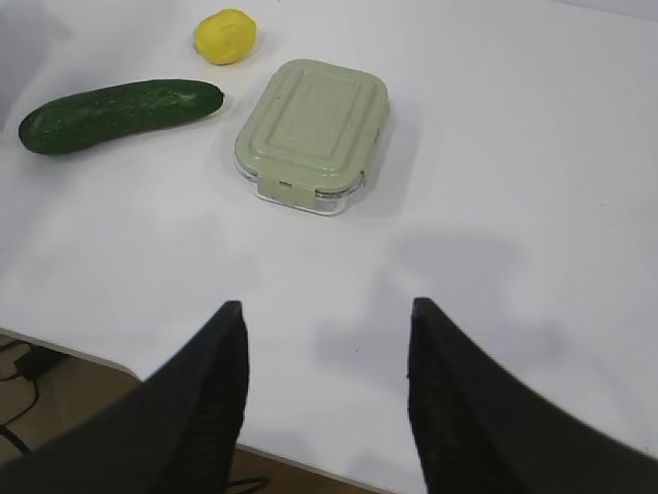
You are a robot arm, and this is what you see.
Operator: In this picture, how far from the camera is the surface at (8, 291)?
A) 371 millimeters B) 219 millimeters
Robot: A
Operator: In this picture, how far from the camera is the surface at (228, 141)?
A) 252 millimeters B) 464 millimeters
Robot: B
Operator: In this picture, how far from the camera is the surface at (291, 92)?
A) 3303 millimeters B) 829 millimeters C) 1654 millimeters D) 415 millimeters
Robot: D
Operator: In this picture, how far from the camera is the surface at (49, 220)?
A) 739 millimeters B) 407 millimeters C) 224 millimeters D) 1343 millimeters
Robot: B
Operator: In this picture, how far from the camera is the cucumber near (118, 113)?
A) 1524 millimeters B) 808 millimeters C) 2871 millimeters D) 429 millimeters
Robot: D
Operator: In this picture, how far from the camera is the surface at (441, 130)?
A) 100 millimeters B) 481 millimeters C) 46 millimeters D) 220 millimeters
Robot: B
